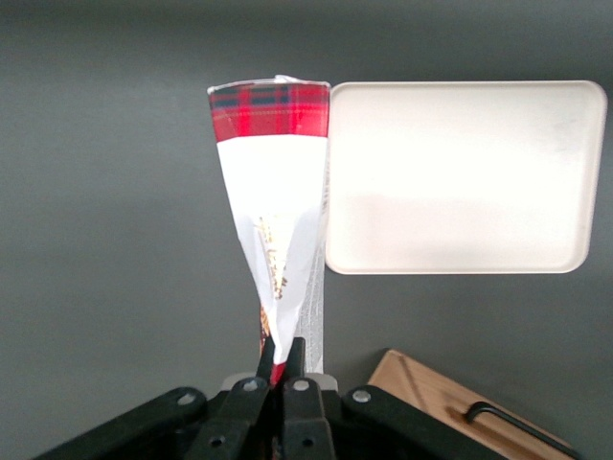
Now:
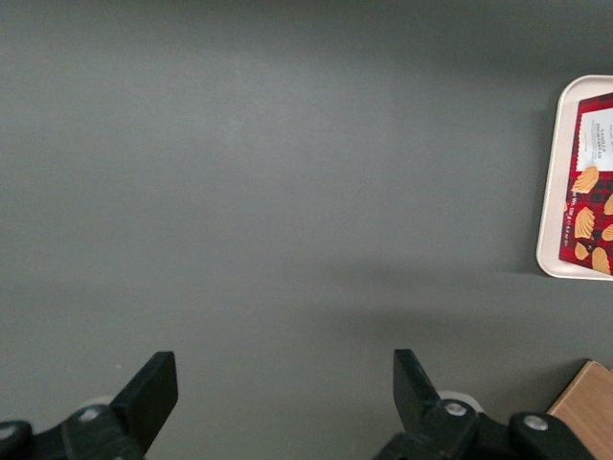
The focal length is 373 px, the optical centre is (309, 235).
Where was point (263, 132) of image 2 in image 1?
[55, 151]
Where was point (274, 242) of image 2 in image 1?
[81, 256]
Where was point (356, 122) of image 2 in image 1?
[141, 137]
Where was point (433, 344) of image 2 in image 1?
[243, 343]
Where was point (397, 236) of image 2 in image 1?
[195, 243]
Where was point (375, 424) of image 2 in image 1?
hidden
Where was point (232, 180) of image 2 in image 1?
[32, 199]
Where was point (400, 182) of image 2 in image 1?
[190, 192]
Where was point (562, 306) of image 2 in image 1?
[358, 300]
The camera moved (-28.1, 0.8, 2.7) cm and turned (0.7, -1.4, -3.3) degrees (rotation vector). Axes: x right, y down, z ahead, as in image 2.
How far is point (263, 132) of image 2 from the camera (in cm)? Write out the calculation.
Match in image 1: (55, 151)
Lens distortion: small
Without the rotation = (55, 151) rotated by (-0.7, 1.4, 3.3) degrees = (74, 143)
Parallax in x = 74 − 263 = -189 px
Pixels from centre = 74 − 309 = -235 px
Depth = (focal length × move right − pixels from centre × move ahead) ÷ parallax = (373 × (-28.1) − (-235) × 2.7) ÷ (-189) = (-10481.3 − (-634.5)) ÷ (-189) = -9846.8 ÷ (-189) = 52.1 cm
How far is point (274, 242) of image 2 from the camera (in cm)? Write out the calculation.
Match in image 1: (81, 256)
Lens distortion: small
Without the rotation = (81, 256) rotated by (-0.7, 1.4, 3.3) degrees = (92, 248)
Parallax in x = 92 − 274 = -182 px
Pixels from centre = 92 − 309 = -217 px
Depth = (focal length × move right − pixels from centre × move ahead) ÷ parallax = (373 × (-28.1) − (-217) × 2.7) ÷ (-182) = (-10481.3 − (-585.9)) ÷ (-182) = -9895.4 ÷ (-182) = 54.4 cm
